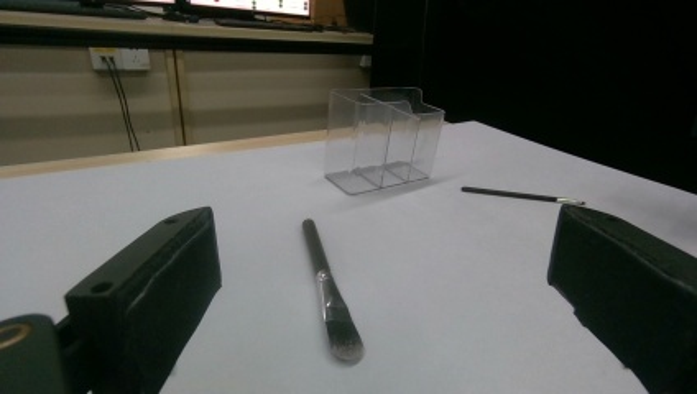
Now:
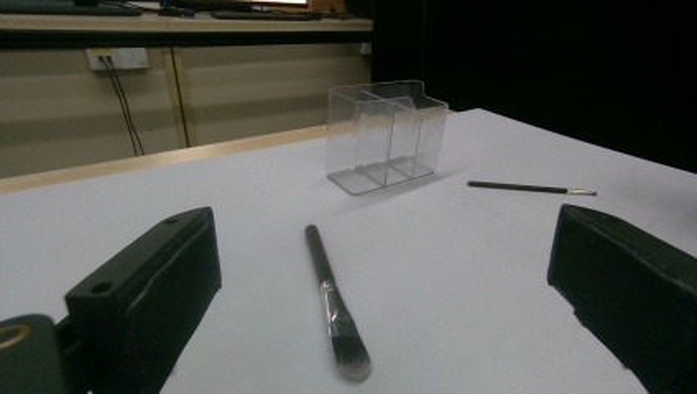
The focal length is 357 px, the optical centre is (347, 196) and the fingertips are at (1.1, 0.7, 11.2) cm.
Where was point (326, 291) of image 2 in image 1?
[322, 280]
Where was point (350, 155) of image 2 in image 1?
[348, 157]
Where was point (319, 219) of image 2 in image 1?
[316, 214]
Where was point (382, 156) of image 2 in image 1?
[379, 160]
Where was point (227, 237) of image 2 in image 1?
[225, 229]
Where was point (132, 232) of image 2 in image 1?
[130, 220]
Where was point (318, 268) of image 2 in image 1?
[314, 259]
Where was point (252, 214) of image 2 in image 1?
[250, 208]
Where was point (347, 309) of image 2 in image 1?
[341, 297]
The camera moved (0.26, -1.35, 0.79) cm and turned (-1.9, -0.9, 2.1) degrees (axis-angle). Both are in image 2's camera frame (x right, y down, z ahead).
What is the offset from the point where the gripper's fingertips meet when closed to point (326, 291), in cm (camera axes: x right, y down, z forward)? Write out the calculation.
Match in image 1: (322, 280)
Lens distortion: small
With the camera's turn undone = (322, 280) rotated by (1.9, 0.9, -2.1) degrees = (331, 268)
Disparity in y = 268 - 291 = -23 px
Pixels from centre = 268 - 196 = 72 px
Depth = (focal length * move down - pixels from centre * move ahead) / disparity = (357 * (-1.35) - 72 * 0.79) / (-23) = (-481.95 - 56.88) / (-23) = -538.83 / (-23) = 23.4 cm
Right of the camera = (x - centre x) * depth / focal length = (326 - 347) * 23.4 / 357 = -1.4 cm
Down from the camera = (y - centre y) * depth / focal length = (291 - 196) * 23.4 / 357 = 6.2 cm
From the fingertips = (right, down, depth) - fingertips = (-1.4, 6.2, 23.4) - (1.1, 0.7, 11.2) = (-2.5, 5.5, 12.2) cm
Would closing now pinch that exact spot? no
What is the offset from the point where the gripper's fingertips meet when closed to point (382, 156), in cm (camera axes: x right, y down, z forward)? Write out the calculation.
Match in image 1: (379, 160)
Lens distortion: small, but the shift is too small to rely on once the turn is undone
Depth by eye ~ 37.0 cm
Right of the camera = (x - centre x) * depth / focal length = (382 - 347) * 37.0 / 357 = 3.6 cm
Down from the camera = (y - centre y) * depth / focal length = (156 - 196) * 37.0 / 357 = -4.1 cm
From the fingertips = (right, down, depth) - fingertips = (3.6, -4.1, 37.0) - (1.1, 0.7, 11.2) = (2.5, -4.8, 25.8) cm
Would closing now pinch that exact spot? no
